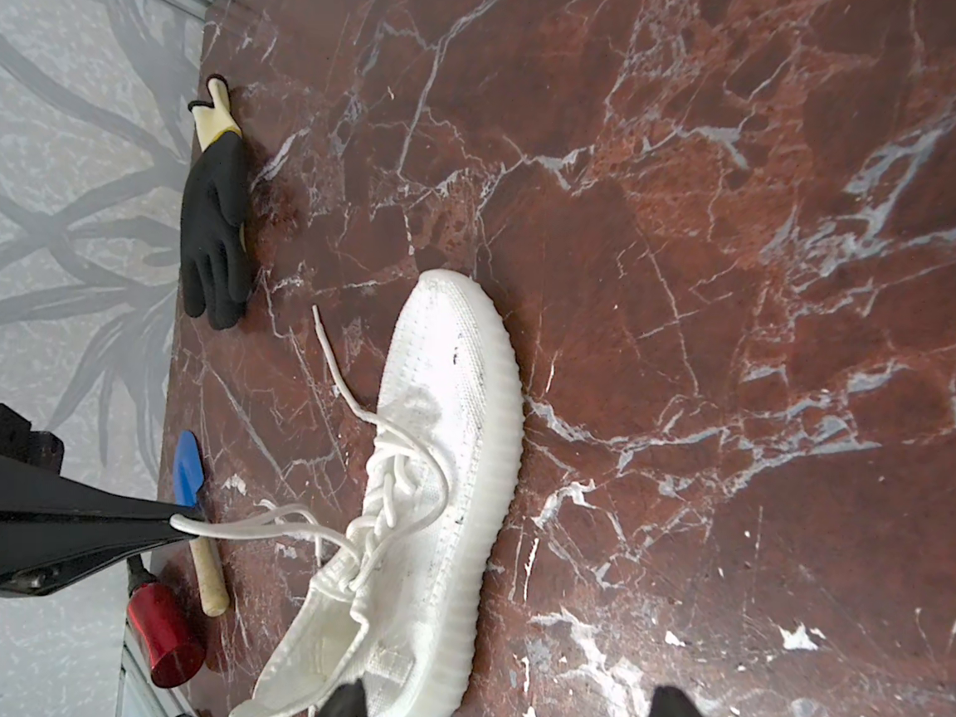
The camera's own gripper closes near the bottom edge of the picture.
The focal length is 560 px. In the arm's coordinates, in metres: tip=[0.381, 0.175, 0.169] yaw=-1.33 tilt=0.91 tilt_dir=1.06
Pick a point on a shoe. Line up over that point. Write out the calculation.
Shoe: at (384, 626)
Where the gripper would land: (785, 566)
Offset right in the image ≈ -0.177 m
Offset up in the image ≈ -0.040 m
Image right, in the arm's axes = (cos(yaw), sin(yaw)) = (cos(-1.33), sin(-1.33)) = (0.238, -0.971)
Image up, in the arm's axes = (-sin(yaw), cos(yaw)) = (0.971, 0.238)
Move = offset right * image right + offset up * image up = -0.177 * (0.238, -0.971) + (-0.040) * (0.971, 0.238) = (-0.081, 0.162) m
Target = tip + move = (0.381, 0.175) + (-0.081, 0.162) = (0.300, 0.337) m
Distance to move = sqrt((-0.081)^2 + 0.162^2) = 0.181 m
Lined up to begin with (within 0.02 m)? 0.181 >= 0.02, so no
